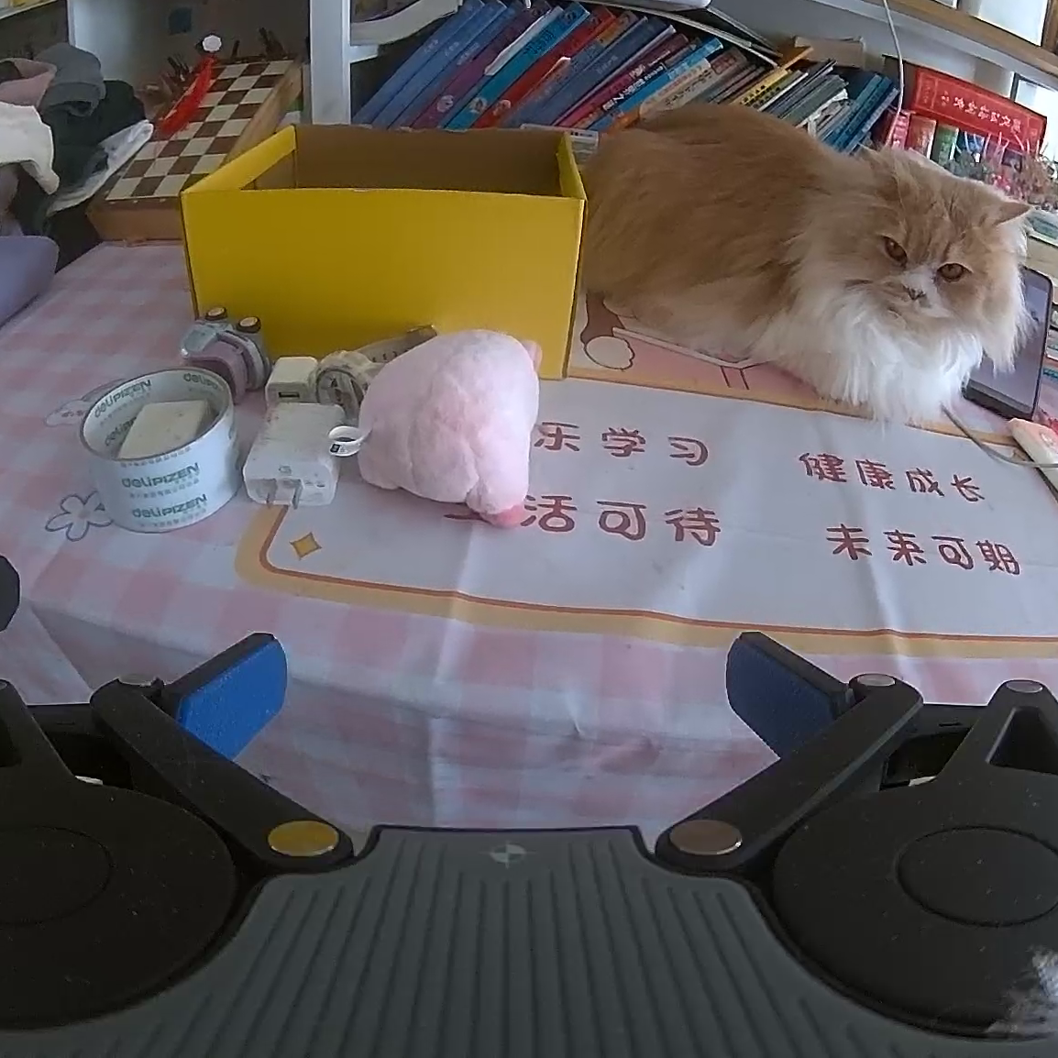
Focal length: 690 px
If you average the pixel positions of the fluffy cat and the pink plush, is the result to the left or right of the pink plush?
Answer: right
If a tool must reach the pink plush from the side not facing the fluffy cat, is that right or left, from the camera's view?
Answer: left
To push the yellow box at (350, 236) aside, should the gripper travel along the right or left part of the frame?
Answer: left
